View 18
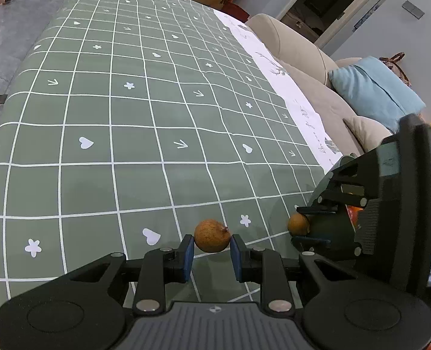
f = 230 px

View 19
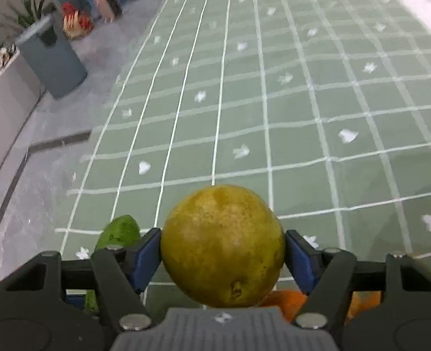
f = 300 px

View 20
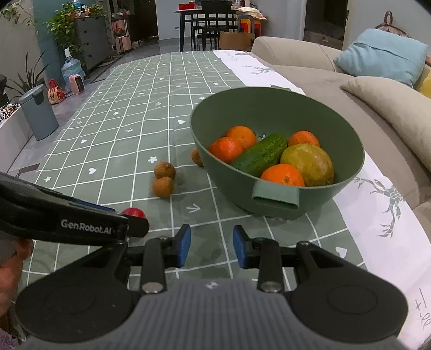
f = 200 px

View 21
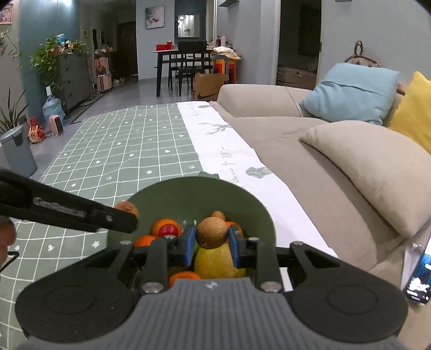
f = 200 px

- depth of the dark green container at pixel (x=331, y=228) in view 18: 21.5 centimetres
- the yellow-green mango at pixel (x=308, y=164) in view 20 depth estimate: 18.9 centimetres
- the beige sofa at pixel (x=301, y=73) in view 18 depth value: 72.4 centimetres
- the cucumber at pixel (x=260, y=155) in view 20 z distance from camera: 20.6 centimetres
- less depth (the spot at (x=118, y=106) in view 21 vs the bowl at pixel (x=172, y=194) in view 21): the bowl at pixel (x=172, y=194) in view 21
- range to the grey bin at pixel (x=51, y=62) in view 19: 126.3 centimetres
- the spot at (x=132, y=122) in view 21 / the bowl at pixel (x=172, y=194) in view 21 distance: 55.1 centimetres
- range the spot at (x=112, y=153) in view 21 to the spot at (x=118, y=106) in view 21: 254.0 centimetres
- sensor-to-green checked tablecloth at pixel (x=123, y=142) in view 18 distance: 20.7 centimetres
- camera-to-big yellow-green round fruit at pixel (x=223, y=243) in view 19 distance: 11.0 centimetres
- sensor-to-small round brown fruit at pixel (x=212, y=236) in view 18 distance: 14.3 centimetres
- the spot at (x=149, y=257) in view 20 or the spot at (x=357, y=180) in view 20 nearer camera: the spot at (x=149, y=257) in view 20
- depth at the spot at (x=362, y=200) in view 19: 20.7 centimetres
